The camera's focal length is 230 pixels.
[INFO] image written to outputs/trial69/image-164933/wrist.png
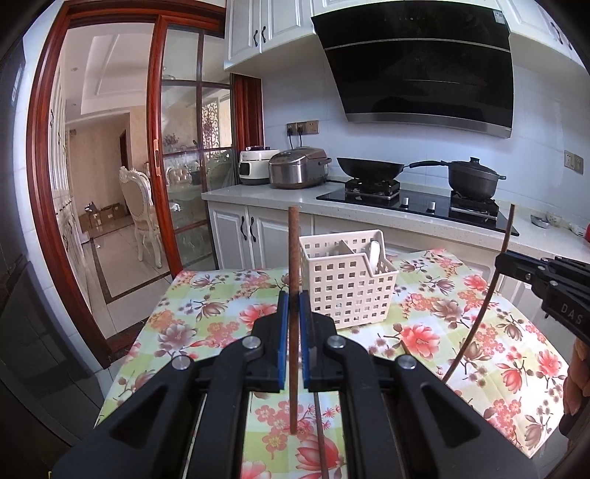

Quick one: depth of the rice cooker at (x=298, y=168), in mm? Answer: 1123
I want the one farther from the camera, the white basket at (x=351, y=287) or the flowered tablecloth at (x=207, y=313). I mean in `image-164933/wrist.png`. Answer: flowered tablecloth
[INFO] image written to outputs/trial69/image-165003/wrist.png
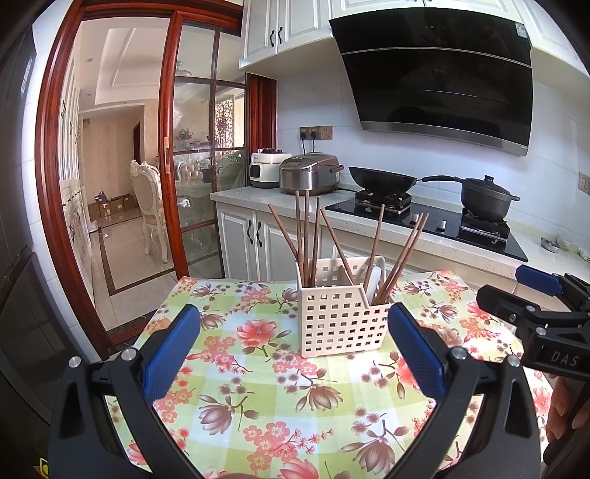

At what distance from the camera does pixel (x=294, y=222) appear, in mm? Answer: 955
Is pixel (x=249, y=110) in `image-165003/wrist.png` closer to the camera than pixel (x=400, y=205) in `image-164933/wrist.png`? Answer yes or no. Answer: No.
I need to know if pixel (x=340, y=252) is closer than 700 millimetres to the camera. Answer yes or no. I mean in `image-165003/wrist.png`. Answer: Yes.
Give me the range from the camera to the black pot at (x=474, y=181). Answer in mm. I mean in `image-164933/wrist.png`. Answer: 621
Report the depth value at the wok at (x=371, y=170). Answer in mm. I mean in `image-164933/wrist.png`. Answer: 858
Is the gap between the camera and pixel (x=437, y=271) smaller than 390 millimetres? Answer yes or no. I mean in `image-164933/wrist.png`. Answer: No.
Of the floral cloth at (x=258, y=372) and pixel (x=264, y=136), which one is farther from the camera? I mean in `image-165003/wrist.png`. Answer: pixel (x=264, y=136)
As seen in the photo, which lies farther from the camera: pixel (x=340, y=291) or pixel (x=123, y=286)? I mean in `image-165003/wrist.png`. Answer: pixel (x=123, y=286)
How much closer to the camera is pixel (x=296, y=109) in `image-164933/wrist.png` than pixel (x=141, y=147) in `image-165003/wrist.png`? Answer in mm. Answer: 2509
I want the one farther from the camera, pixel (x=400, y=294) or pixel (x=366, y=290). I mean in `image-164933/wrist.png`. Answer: pixel (x=400, y=294)
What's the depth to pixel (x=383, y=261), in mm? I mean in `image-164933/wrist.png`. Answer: 371
